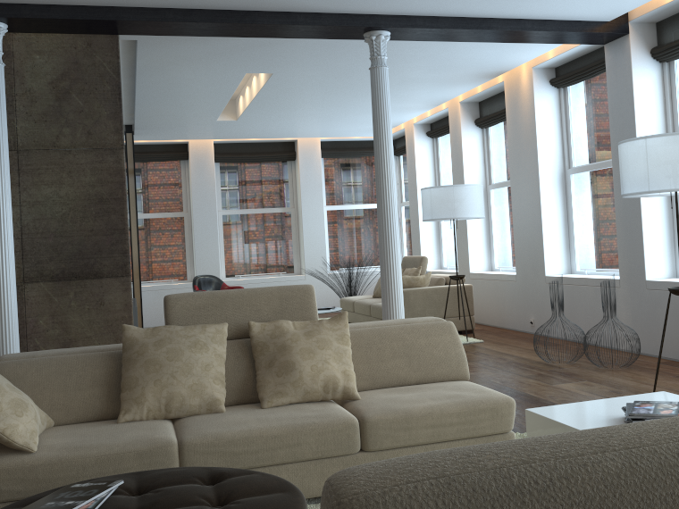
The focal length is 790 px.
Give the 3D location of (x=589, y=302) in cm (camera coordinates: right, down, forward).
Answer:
(251, 48, 788)

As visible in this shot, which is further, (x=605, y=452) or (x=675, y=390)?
(x=675, y=390)

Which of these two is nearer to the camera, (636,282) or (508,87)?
(636,282)

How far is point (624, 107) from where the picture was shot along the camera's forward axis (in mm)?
7097

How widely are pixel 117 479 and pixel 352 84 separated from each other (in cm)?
687

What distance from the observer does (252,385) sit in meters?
3.97

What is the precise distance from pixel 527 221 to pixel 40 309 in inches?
210

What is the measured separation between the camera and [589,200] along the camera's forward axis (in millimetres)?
8346

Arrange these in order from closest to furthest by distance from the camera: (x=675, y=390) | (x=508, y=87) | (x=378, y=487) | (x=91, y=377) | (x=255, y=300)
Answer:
(x=378, y=487), (x=91, y=377), (x=255, y=300), (x=675, y=390), (x=508, y=87)

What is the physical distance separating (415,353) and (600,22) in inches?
164

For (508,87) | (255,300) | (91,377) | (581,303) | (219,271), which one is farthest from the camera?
(219,271)

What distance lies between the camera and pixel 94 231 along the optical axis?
621 centimetres

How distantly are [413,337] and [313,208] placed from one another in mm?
9445

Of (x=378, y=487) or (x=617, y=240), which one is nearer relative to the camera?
(x=378, y=487)

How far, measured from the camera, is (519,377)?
20.9 feet

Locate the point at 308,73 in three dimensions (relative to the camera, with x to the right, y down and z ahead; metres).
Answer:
(-0.33, -1.93, 8.42)

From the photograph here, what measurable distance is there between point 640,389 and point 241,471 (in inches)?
144

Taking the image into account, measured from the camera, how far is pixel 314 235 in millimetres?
13598

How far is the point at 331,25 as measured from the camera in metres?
6.25

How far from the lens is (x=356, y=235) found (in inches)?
556

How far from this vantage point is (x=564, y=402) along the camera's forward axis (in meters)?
5.32

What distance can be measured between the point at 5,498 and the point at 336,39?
501 cm

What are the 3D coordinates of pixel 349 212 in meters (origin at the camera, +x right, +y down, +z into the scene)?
(0.19, -0.76, 14.10)
